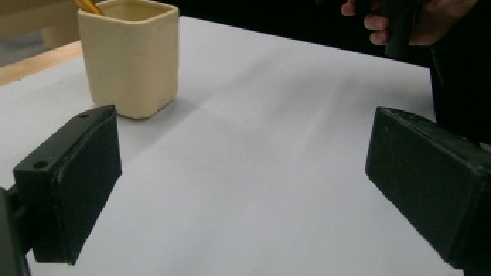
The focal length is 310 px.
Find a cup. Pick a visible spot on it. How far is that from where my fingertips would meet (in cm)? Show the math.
Where the fingertips would meet: at (238, 139), depth: about 11.4 cm
Cup: at (129, 37), depth: about 28.5 cm
Forward = object depth - fingertip depth = 28.5 - 11.4 = 17.1 cm
Right of the fingertips: about -8.7 cm
Down from the fingertips: about -8.3 cm
Total distance = sqrt(forward^2 + right^2 + down^2) = sqrt(17.1^2 + (-8.7)^2 + (-8.3)^2) = 20.9 cm
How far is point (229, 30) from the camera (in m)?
0.62
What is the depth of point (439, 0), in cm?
33.8
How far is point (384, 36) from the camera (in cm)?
37.2
